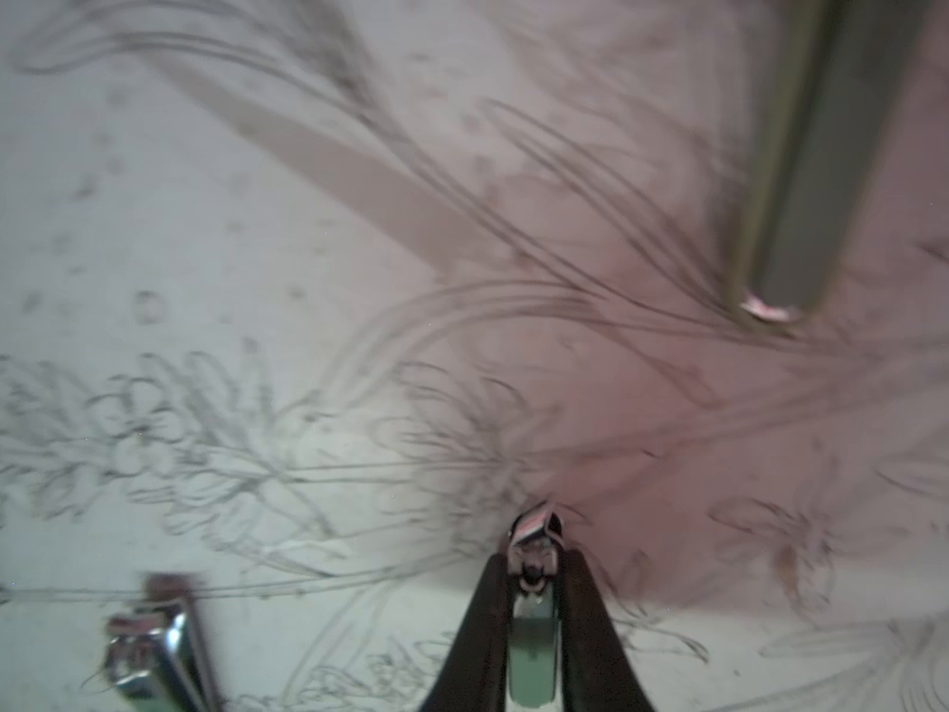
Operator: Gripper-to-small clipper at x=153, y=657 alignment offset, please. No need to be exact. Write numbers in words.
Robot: nine centimetres left, one centimetre down
